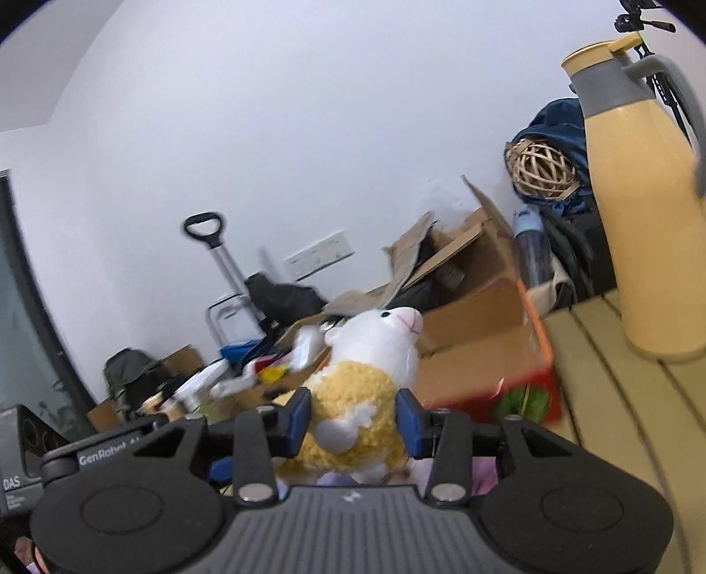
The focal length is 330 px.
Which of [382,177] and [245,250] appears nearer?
[382,177]

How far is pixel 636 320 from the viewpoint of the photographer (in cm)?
25.2

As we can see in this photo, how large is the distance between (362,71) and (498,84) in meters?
0.434

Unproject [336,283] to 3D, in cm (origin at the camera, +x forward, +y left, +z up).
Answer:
(117.3, 6.3, 12.7)

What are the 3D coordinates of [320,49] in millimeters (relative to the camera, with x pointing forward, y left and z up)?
(835, 117, 918)

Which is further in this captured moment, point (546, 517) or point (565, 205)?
point (565, 205)

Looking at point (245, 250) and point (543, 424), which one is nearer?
point (543, 424)

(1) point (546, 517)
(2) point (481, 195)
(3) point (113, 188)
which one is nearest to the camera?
(1) point (546, 517)

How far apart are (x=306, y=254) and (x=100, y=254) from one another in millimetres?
1372

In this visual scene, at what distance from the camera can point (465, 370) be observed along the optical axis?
429 millimetres

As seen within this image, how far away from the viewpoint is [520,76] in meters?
0.702

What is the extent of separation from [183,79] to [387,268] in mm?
1210

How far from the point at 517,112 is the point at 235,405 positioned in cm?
111.8

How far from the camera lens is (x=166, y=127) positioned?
109.4 centimetres

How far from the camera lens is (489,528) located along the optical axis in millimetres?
44

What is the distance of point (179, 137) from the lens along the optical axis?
3.609 ft

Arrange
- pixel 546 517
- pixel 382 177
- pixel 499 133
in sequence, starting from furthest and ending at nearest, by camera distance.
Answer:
pixel 382 177
pixel 499 133
pixel 546 517

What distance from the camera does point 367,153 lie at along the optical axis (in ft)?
3.138

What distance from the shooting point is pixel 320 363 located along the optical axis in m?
0.568

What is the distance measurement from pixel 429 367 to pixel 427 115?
79.2 cm

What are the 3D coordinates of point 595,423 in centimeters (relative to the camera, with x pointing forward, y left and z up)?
(23.0, -22.0, -9.5)

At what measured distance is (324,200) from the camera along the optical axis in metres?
1.063

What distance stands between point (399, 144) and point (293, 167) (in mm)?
375
